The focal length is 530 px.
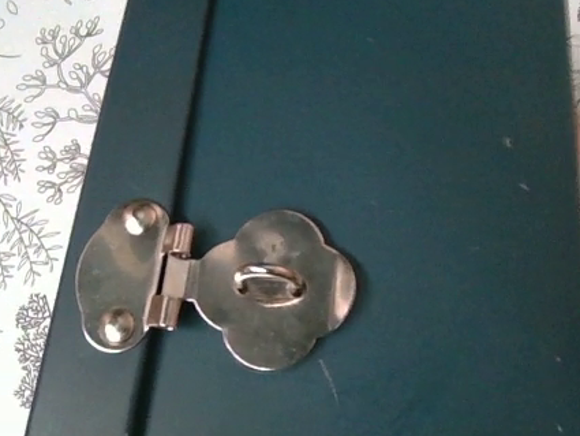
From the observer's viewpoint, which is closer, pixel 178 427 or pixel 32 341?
pixel 178 427

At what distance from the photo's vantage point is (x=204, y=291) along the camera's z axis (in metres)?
0.07

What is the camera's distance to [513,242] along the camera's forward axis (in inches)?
2.92

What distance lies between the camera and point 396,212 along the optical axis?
0.08 m

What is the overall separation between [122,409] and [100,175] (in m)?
0.04

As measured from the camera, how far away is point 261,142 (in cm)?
8.3

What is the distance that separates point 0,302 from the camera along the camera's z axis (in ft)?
0.71

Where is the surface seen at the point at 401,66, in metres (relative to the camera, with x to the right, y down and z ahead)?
(0.018, -0.024, 0.087)

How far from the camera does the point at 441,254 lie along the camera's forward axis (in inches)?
2.92

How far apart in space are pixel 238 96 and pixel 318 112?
0.044ft

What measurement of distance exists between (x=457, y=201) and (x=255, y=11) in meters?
0.05

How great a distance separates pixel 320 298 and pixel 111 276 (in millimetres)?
30

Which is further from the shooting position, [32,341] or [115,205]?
[32,341]

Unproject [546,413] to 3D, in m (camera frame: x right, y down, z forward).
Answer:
(0.032, 0.024, 0.065)

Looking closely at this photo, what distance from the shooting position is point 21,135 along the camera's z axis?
0.25m

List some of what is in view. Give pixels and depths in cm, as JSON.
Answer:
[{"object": "dark blue box", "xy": [370, 111], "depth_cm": 8.4}]

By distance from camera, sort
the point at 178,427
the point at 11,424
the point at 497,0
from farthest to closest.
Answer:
the point at 11,424 > the point at 497,0 > the point at 178,427

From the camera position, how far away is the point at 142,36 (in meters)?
0.09
